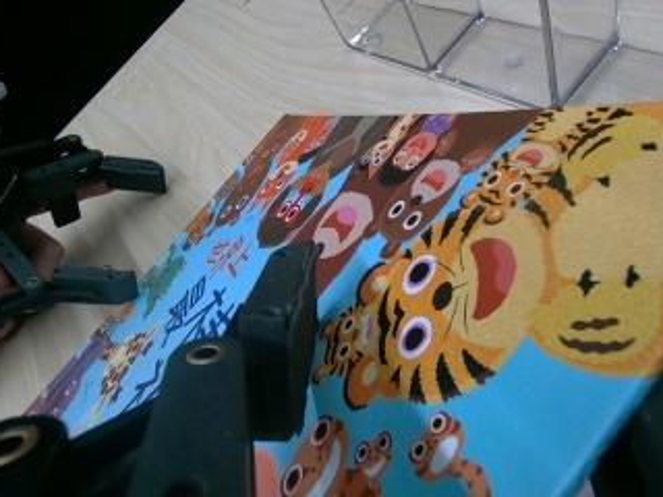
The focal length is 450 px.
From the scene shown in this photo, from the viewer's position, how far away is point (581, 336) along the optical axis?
0.199ft

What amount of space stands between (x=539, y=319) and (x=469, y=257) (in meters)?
0.021

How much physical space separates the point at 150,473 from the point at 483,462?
0.043 metres

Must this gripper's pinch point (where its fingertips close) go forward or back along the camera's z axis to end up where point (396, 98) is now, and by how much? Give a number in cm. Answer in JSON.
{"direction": "forward", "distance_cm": 14.7}

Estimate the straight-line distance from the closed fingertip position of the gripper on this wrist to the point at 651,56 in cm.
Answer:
17.7

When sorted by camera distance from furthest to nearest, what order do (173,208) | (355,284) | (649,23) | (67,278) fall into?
(173,208), (67,278), (649,23), (355,284)

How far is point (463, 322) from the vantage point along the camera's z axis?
78 mm

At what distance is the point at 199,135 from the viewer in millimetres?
343

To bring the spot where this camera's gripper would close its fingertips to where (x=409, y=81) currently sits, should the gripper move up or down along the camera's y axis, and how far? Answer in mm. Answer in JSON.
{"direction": "up", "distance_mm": 104}

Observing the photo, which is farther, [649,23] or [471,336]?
[649,23]

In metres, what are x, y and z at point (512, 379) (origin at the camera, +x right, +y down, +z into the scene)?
(0.027, 0.019, 0.065)

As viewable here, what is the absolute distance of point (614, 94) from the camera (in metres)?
0.193

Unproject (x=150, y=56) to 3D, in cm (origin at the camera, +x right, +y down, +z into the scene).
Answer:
(-17.7, -18.9, 45.2)

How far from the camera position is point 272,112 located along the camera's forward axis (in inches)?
12.21

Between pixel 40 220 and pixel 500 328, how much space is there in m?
0.428

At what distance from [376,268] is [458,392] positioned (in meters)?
0.046

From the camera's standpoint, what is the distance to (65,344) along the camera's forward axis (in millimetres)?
307

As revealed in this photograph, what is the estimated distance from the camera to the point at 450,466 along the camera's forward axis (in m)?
0.065

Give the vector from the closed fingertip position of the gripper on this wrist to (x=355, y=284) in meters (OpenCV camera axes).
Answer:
(-0.010, 0.003, 0.004)

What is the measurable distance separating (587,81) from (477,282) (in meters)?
0.175

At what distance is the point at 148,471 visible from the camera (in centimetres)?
5.1

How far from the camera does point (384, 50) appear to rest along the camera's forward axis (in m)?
0.281

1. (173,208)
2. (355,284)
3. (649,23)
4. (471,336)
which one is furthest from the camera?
(173,208)

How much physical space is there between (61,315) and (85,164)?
107 millimetres

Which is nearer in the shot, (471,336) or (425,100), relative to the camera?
(471,336)

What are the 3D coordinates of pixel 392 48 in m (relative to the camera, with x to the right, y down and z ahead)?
(0.038, -0.125, 0.278)

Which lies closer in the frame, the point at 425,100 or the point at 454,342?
the point at 454,342
